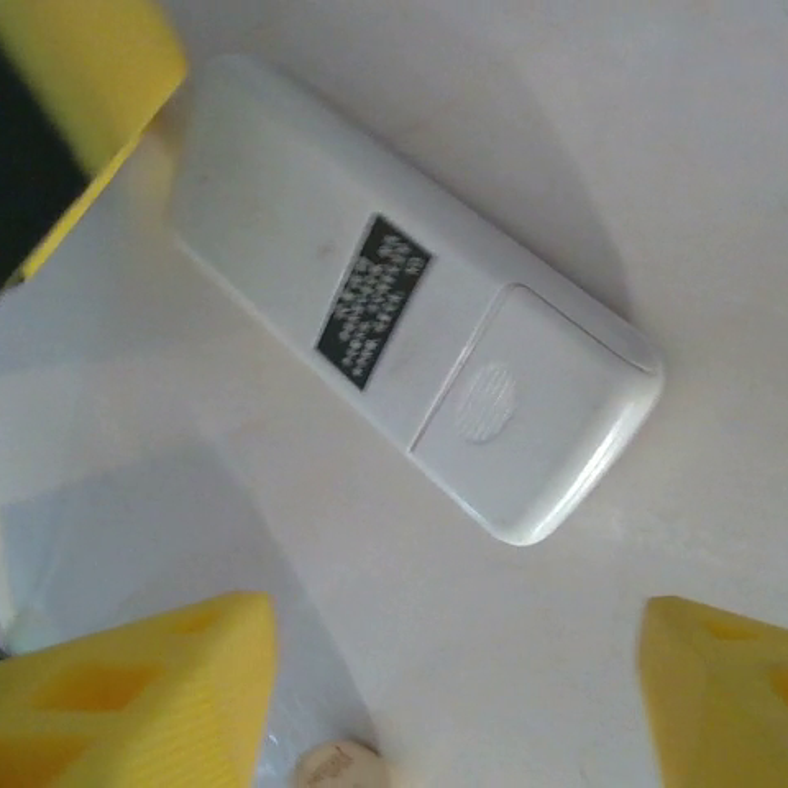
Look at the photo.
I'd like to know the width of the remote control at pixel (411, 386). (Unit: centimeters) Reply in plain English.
It measures about 5.2 cm.

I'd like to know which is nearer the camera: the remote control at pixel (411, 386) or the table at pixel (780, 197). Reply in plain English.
Closer: the table

